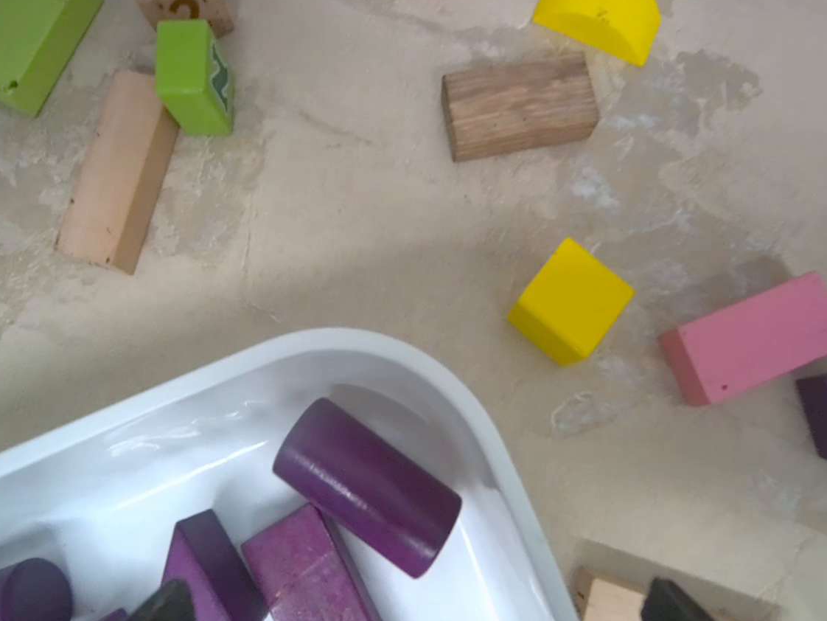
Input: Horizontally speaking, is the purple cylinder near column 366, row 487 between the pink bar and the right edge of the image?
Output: no
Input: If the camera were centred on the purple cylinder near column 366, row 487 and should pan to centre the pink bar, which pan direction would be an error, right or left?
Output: left
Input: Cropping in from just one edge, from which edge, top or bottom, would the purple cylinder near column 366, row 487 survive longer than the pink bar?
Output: top
